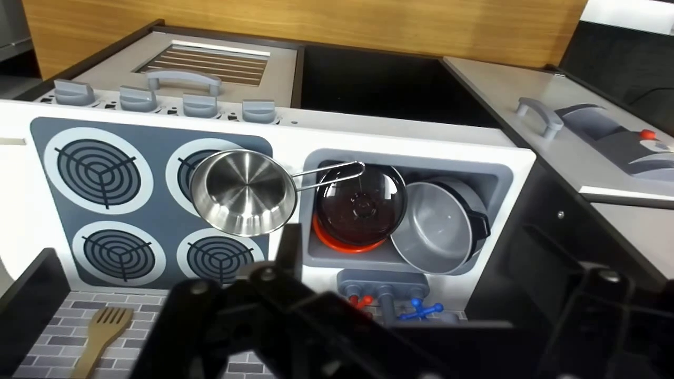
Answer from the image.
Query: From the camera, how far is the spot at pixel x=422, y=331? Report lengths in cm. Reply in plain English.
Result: I'd say 9.3 cm.
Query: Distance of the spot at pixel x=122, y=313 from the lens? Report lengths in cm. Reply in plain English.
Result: Around 51.7 cm.
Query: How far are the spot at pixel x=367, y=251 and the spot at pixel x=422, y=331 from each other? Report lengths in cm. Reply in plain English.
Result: Around 45.1 cm, point to point.
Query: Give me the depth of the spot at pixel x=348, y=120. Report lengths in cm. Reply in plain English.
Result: Approximately 49.8 cm.
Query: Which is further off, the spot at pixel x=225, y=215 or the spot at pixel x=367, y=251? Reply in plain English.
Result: The spot at pixel x=367, y=251.
